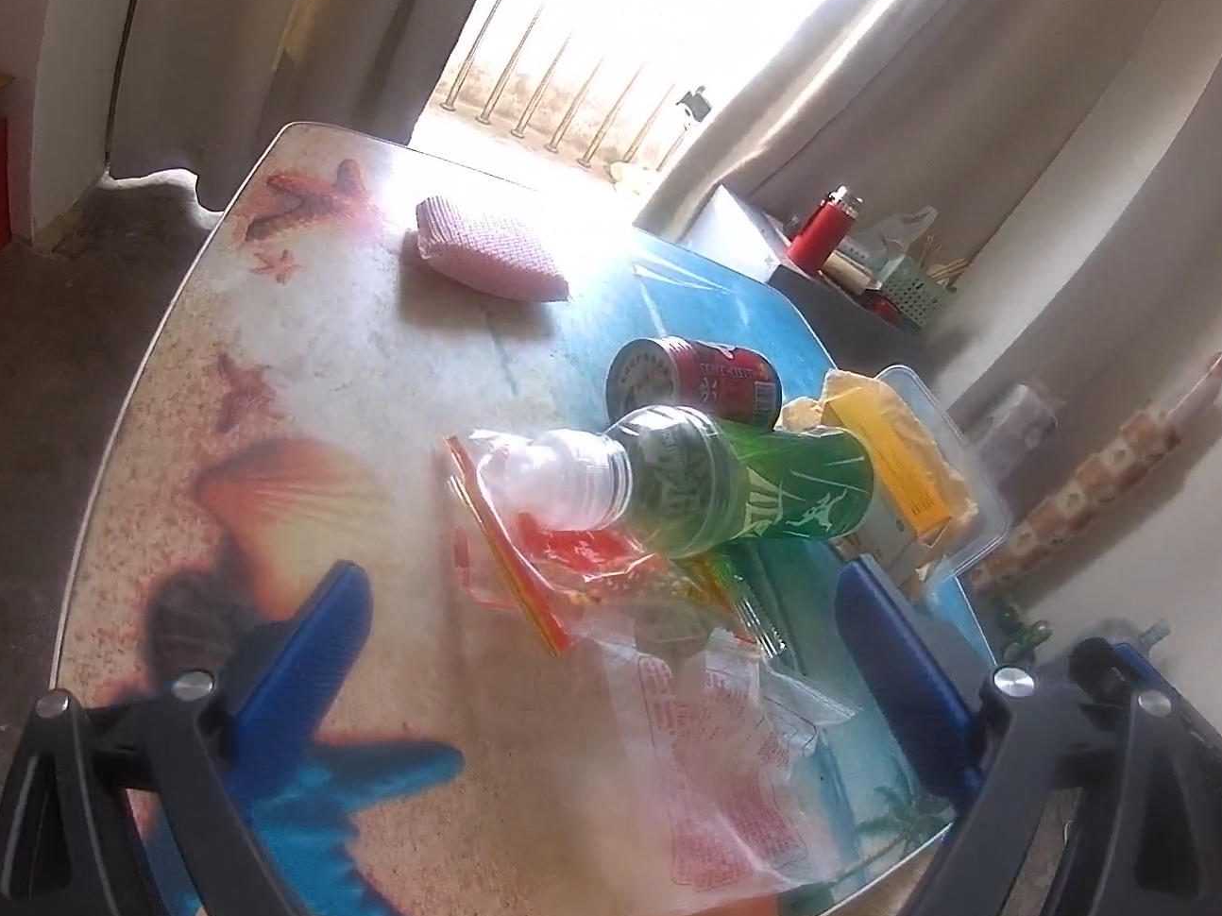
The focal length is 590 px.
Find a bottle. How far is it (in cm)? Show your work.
Pixel: (683, 480)
Edges: (667, 555), (687, 408)
Apparent size = sqrt((687 - 667)^2 + (555 - 408)^2) = 148 px
True size: about 6.5 cm
Distance from the camera = focal length * true size / apparent size = 590 * 6.5 / 148 = 25.9 cm
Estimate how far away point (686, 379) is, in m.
0.30
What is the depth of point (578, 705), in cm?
21.1
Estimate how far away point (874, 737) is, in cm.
27.2
